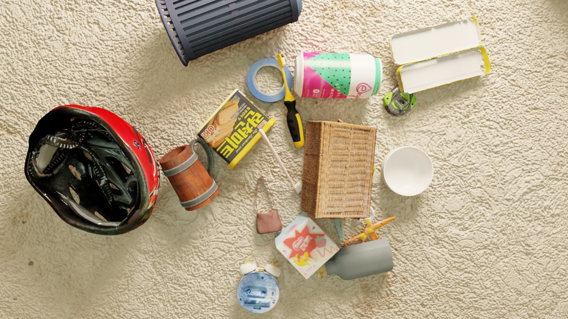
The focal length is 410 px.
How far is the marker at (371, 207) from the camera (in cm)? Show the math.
Edge pixels: (375, 166), (358, 220)
Physical size across the line of sight ≈ 12.1 cm
Apparent size = √((375 - 358)² + (220 - 166)²) = 57 px
Distance from the camera = focal length × physical size / apparent size = 410 × 12.1 / 57 = 87.0 cm
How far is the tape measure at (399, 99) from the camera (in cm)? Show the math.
Edge pixels: (391, 114), (413, 93)
Physical size across the line of sight ≈ 6.3 cm
Apparent size = √((413 - 391)² + (114 - 93)²) = 30 px
Distance from the camera = focal length × physical size / apparent size = 410 × 6.3 / 30 = 86.1 cm
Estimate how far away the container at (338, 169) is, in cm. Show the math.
Edge pixels: (338, 121), (338, 218)
Physical size across the line of sight ≈ 19.3 cm
Apparent size = 218 - 121 = 97 px
Distance from the camera = focal length × physical size / apparent size = 410 × 19.3 / 97 = 81.6 cm
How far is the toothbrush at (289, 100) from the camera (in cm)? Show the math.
Edge pixels: (281, 54), (299, 147)
Physical size across the line of sight ≈ 19.4 cm
Apparent size = √((299 - 281)² + (147 - 54)²) = 95 px
Distance from the camera = focal length × physical size / apparent size = 410 × 19.4 / 95 = 83.7 cm
